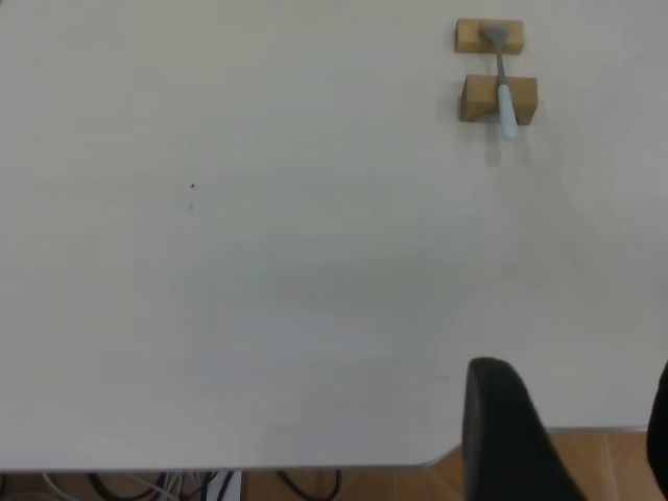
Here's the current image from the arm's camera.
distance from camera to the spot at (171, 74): 60.0 cm.
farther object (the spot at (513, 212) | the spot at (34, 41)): The spot at (34, 41).
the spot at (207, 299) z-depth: 50.2 cm.
